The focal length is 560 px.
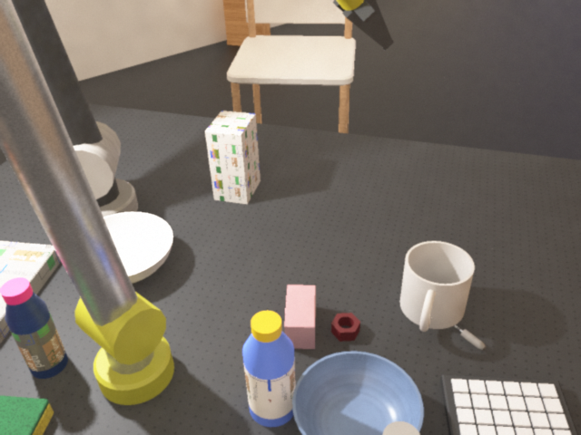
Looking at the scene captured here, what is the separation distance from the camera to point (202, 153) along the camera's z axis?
108.3 cm

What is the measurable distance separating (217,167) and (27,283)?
0.38m

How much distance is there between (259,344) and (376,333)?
0.21 metres

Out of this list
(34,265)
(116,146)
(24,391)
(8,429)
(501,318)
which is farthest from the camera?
(116,146)

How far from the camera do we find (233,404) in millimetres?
627

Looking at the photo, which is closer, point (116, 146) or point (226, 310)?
point (226, 310)

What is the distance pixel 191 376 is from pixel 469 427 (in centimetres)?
31.7

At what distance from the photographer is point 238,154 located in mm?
884

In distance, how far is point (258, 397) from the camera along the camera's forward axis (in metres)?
0.58

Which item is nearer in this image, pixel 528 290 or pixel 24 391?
pixel 24 391

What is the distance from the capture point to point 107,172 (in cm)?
83.4

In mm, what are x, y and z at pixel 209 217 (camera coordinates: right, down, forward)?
(-134, -1, 915)

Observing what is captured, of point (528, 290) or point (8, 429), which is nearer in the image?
point (8, 429)

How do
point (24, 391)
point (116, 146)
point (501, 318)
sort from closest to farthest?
point (24, 391) → point (501, 318) → point (116, 146)

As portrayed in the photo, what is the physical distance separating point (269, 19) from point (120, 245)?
5.124 feet

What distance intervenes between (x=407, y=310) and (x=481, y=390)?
0.14m

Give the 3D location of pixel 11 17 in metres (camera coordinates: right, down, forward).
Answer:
(-0.192, -0.138, 0.383)

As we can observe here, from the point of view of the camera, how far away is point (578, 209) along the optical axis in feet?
2.96

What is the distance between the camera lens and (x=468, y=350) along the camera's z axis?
2.231 feet

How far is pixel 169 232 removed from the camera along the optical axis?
82.0cm

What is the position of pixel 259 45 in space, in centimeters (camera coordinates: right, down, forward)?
(-12.0, -66.1, 213.4)

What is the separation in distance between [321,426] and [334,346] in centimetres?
11.5

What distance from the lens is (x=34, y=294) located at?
61.8 cm
